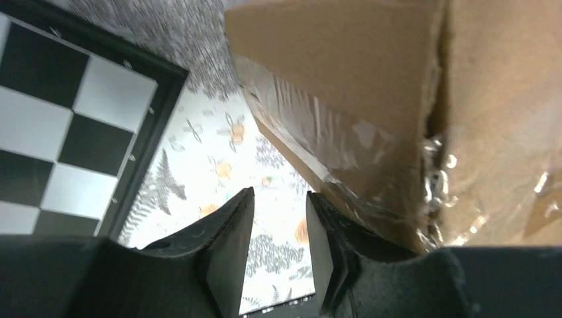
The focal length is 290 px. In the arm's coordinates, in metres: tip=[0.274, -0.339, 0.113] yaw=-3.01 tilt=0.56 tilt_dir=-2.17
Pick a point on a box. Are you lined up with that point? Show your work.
Box: pixel (426, 161)
Where the gripper would land: (232, 133)
Gap right in the image ≈ 0.010 m
Gap up in the image ≈ 0.053 m (measured in the arm's xy plane; from this camera angle, the point appears below the landing spot)
Image right, in the arm's axes = (cos(yaw), sin(yaw)) = (cos(-3.01), sin(-3.01)) = (-0.991, -0.131)
Image up, in the arm's axes = (-sin(yaw), cos(yaw)) = (0.131, -0.991)
Move = gap right × image right + gap up × image up = 0.010 × (-0.991, -0.131) + 0.053 × (0.131, -0.991) = (-0.003, -0.054) m
New position = tip + move = (0.274, -0.339) + (-0.003, -0.054) = (0.271, -0.393) m
Distance to move = √((-0.003)² + (-0.054)²) = 0.054 m
Lined up (within 0.02 m)? 0.054 ≥ 0.02, so no
